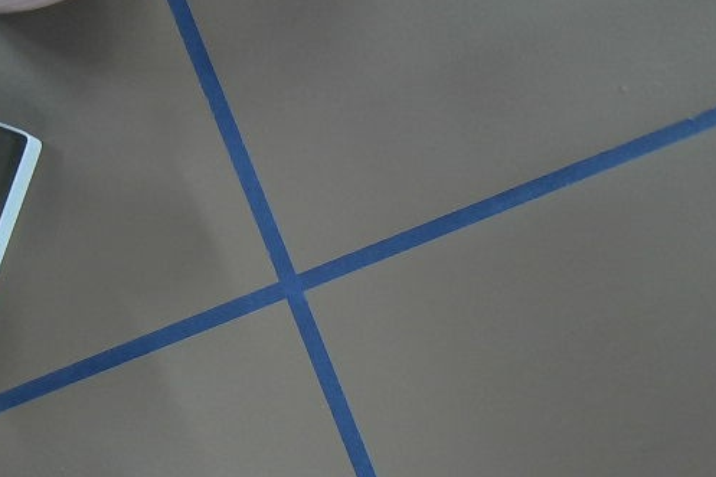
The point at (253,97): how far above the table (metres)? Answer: 0.000 metres
